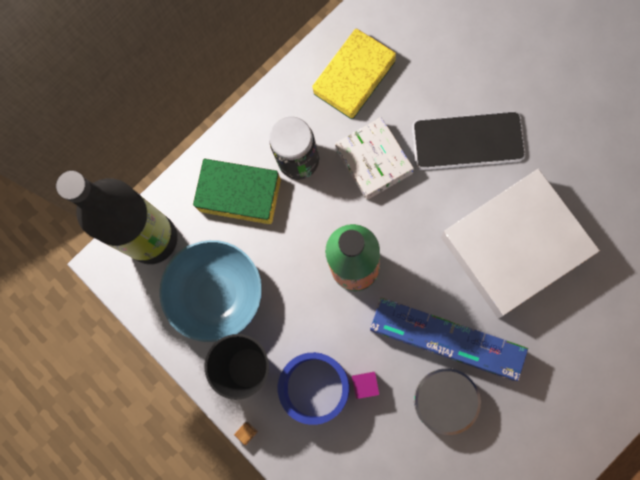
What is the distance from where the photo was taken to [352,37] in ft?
3.639

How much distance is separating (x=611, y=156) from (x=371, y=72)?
1.165 ft

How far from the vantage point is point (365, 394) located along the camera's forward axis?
1016mm

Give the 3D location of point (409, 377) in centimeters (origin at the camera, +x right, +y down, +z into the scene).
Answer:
(12.1, 18.5, 104.6)

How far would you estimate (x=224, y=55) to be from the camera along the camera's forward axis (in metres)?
1.622

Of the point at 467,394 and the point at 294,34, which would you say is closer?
the point at 467,394

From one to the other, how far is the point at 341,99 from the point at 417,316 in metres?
0.322

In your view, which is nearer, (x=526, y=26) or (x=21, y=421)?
(x=526, y=26)

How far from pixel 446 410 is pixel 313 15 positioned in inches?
43.90

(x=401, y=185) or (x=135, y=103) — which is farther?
(x=135, y=103)

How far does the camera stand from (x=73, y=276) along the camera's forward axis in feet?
5.712

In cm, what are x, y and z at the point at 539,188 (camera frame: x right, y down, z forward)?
(29.2, -6.8, 103.2)

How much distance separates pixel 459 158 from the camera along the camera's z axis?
3.570 ft

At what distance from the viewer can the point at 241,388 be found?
1038 millimetres

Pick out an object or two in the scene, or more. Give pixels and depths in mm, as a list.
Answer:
- jar (294, 148): 1000 mm
- box (449, 339): 1014 mm

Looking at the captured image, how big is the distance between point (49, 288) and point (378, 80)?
3.265ft

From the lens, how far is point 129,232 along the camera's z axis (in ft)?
3.025

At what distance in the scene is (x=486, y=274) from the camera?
101.6 centimetres
